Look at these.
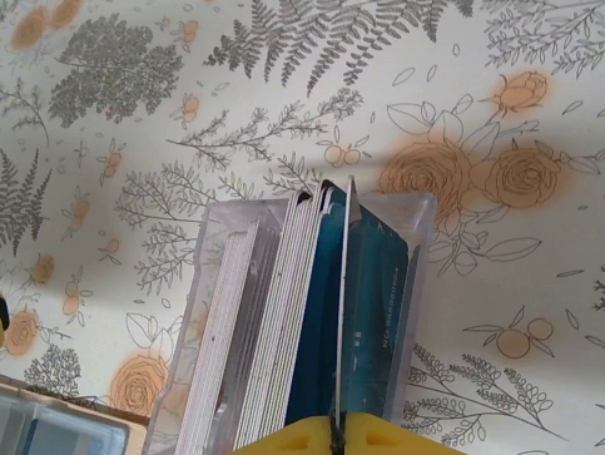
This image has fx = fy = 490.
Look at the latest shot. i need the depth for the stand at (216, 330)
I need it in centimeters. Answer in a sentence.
The estimated depth of the stand at (216, 330) from the camera is 17 cm.

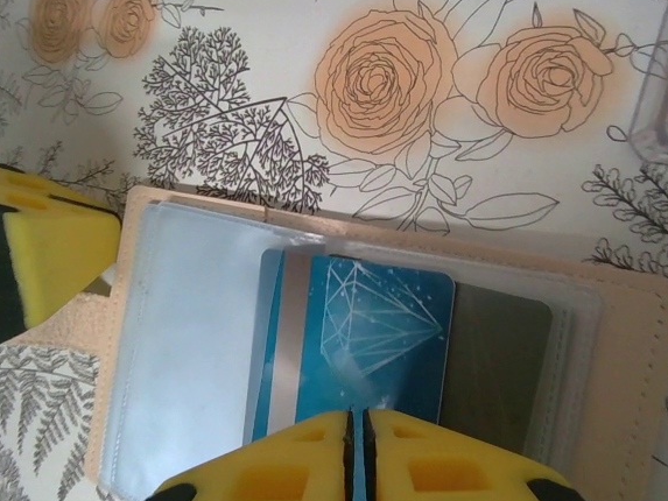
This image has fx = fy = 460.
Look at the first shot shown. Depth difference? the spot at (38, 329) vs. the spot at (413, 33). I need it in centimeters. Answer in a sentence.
Along the optical axis, the spot at (38, 329) is offset behind the spot at (413, 33) by 5 cm.

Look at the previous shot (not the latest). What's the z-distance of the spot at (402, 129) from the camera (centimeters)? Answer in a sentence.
The camera is separated from the spot at (402, 129) by 23 cm.

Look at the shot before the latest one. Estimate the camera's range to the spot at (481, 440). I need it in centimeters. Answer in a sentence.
The picture puts the spot at (481, 440) at a depth of 17 cm.

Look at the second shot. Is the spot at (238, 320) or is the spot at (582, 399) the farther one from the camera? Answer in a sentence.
For the spot at (238, 320) versus the spot at (582, 399), the deeper object is the spot at (238, 320).

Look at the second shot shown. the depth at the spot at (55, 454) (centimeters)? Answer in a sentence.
The depth of the spot at (55, 454) is 18 cm.

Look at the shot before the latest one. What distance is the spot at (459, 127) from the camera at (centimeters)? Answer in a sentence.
Along the camera's viewing axis, the spot at (459, 127) is 21 cm out.

